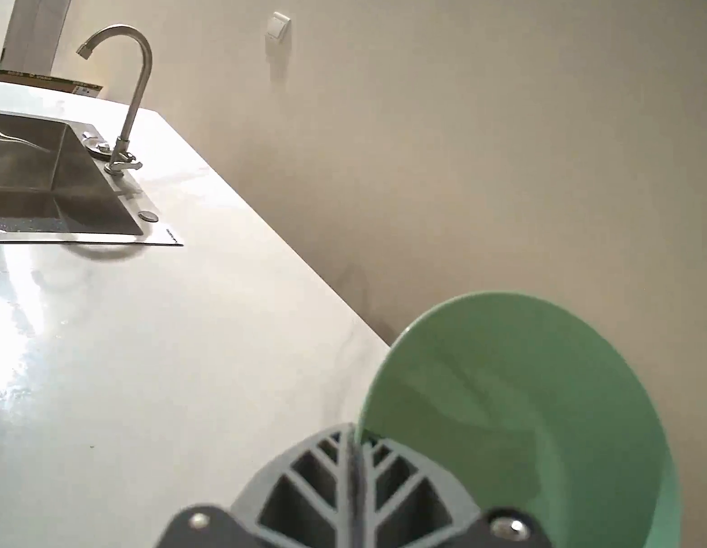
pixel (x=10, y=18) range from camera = 3.12 m
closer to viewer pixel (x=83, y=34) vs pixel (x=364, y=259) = pixel (x=364, y=259)
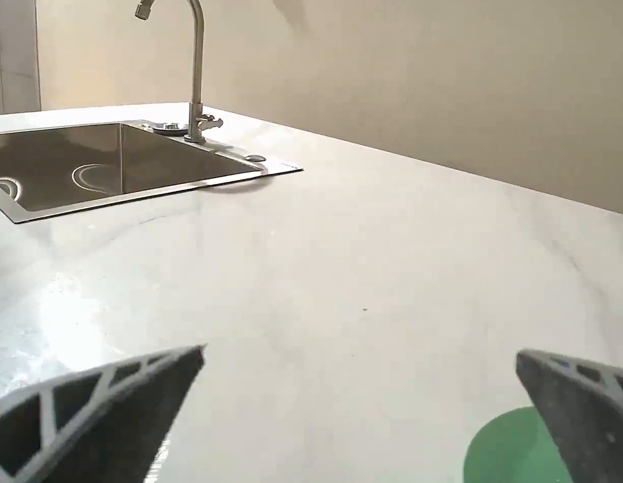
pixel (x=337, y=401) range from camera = 0.31 m
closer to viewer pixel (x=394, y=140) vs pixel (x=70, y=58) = pixel (x=394, y=140)
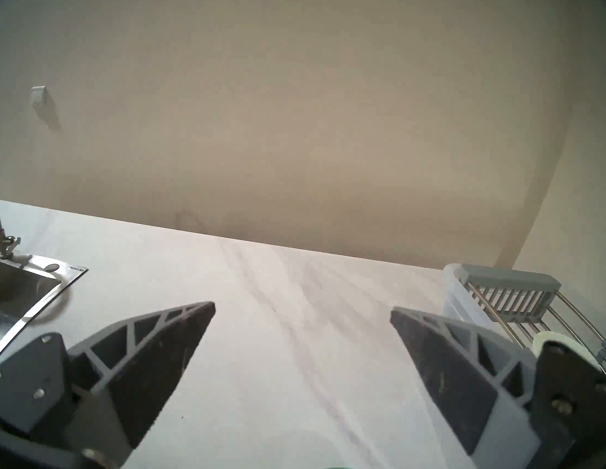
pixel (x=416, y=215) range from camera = 1.11 m
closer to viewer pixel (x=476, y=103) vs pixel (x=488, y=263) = pixel (x=476, y=103)
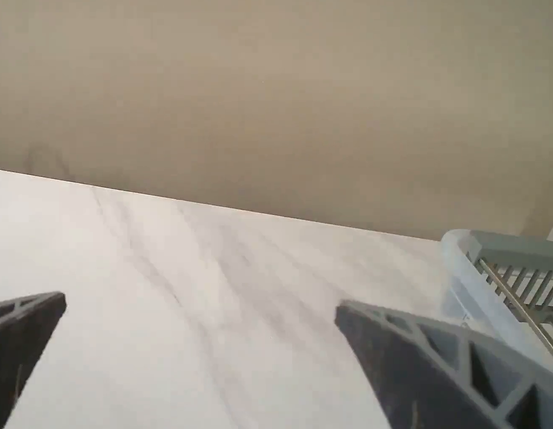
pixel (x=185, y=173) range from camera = 1.09 m
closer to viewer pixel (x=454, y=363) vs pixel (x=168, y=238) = pixel (x=454, y=363)
